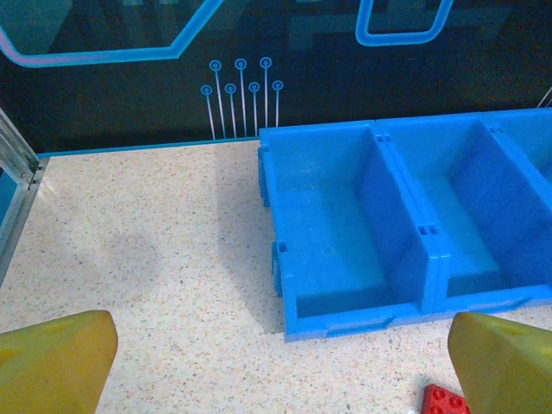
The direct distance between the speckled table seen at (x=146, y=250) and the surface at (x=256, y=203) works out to 0.16 m.
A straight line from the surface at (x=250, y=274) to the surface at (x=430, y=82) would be 0.44 m long.
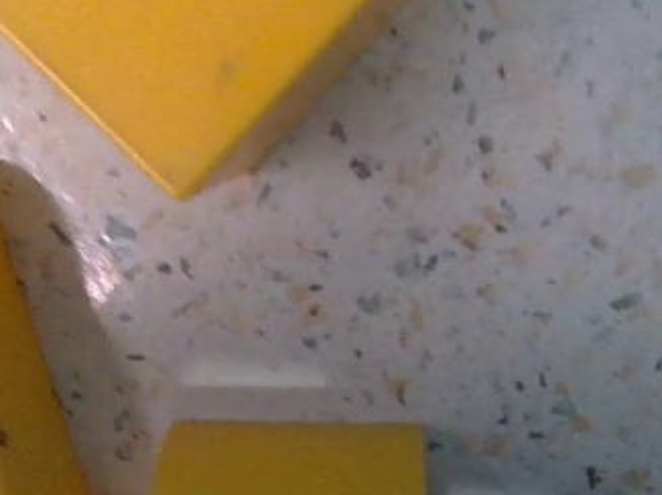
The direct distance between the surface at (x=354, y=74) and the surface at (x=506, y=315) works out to 0.03 m.
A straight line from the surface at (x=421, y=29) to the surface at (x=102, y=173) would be 0.04 m long.
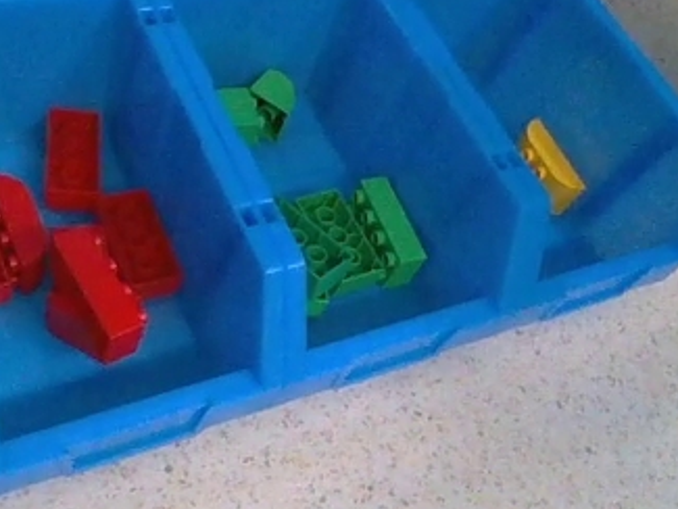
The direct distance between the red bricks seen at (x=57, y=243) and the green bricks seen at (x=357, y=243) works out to 0.20 m.
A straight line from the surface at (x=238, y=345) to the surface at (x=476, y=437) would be 0.17 m long.
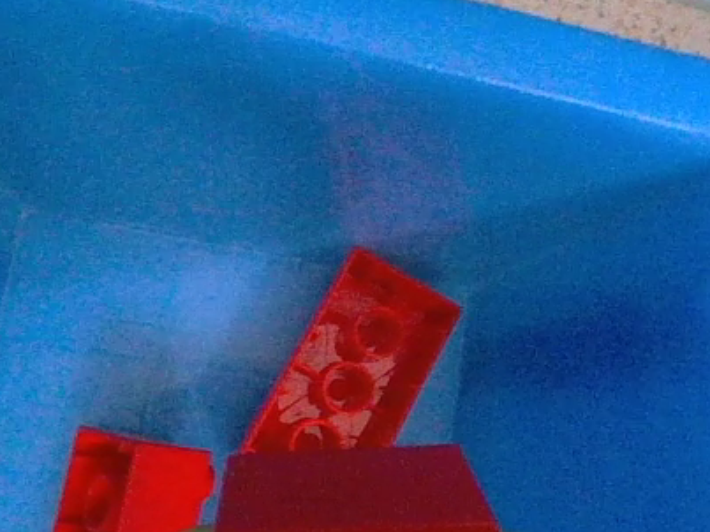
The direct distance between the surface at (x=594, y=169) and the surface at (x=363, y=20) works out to 0.04 m.
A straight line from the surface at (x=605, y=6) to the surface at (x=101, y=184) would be 0.18 m long.
